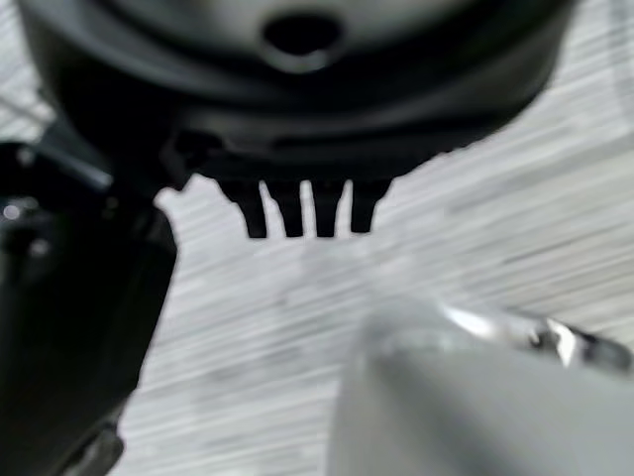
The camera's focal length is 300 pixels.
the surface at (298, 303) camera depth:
66.7 centimeters.
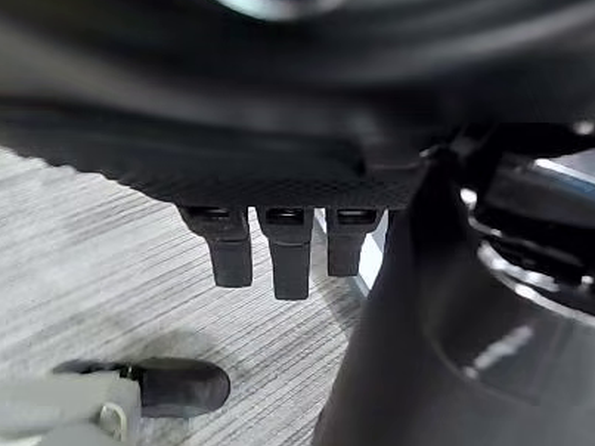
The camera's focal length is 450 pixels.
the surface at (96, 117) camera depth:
6.6 centimeters.
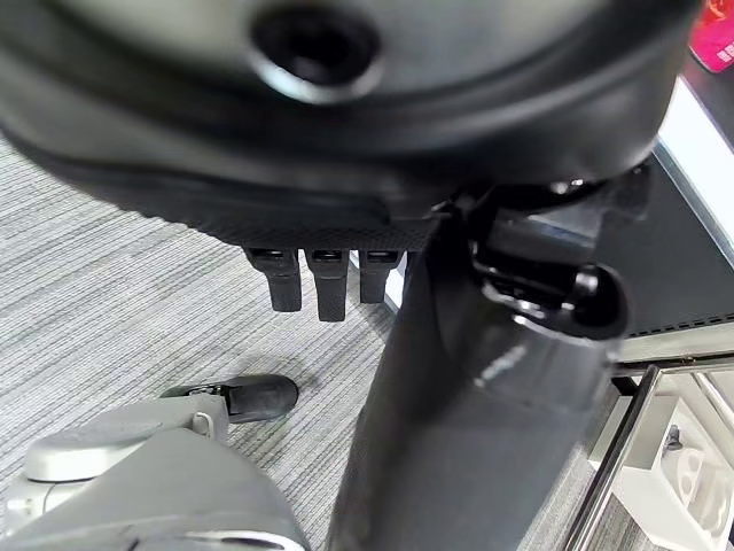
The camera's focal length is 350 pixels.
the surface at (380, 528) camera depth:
9.4 centimeters.
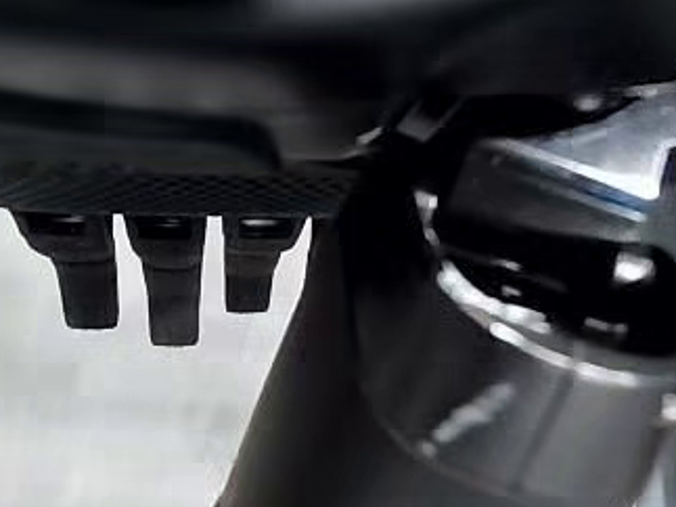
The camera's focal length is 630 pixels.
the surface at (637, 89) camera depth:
7.3 centimeters.
